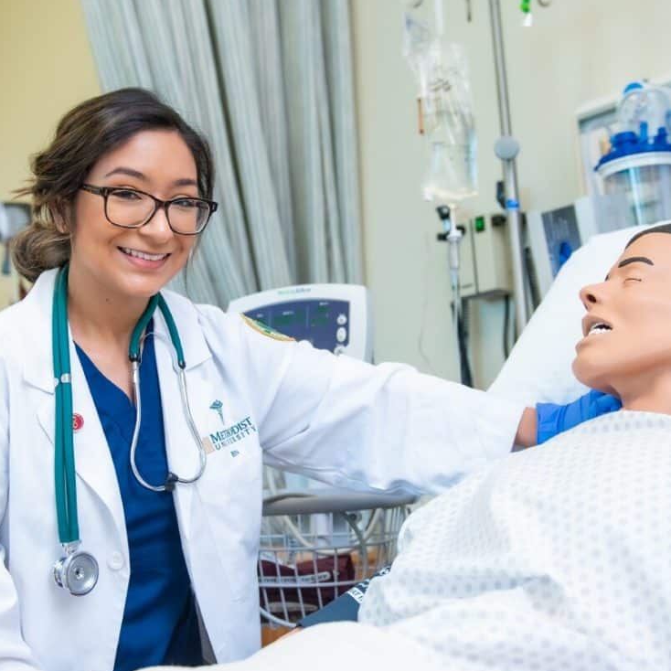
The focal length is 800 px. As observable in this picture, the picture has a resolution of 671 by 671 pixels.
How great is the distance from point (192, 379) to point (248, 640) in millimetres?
396

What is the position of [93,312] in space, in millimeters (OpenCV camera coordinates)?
(-371, -36, 1228)

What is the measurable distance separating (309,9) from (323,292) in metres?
1.12

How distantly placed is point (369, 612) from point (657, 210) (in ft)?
3.73

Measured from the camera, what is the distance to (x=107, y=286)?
1.20m

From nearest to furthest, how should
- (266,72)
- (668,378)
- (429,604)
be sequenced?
(429,604) → (668,378) → (266,72)

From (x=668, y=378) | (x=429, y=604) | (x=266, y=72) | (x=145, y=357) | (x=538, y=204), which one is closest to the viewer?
(x=429, y=604)

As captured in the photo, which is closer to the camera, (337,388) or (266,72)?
(337,388)

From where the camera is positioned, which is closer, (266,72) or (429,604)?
(429,604)

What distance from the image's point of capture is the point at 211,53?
7.43ft

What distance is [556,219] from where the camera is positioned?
200cm

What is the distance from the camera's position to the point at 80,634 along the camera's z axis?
3.35 ft

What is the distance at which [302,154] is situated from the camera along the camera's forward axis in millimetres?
2572

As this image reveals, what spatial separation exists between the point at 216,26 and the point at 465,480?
178cm

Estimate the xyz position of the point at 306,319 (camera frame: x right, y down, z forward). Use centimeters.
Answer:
(-7, -4, 184)

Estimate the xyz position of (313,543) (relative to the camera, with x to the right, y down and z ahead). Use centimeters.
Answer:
(-4, 38, 148)

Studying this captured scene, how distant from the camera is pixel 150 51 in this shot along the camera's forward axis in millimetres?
2191

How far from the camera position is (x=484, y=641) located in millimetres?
696

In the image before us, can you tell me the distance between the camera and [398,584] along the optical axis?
857 millimetres

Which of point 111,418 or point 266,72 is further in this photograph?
point 266,72

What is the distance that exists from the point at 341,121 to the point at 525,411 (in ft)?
5.14

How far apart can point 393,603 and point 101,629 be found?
42 centimetres

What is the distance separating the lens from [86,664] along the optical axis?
1.02 metres
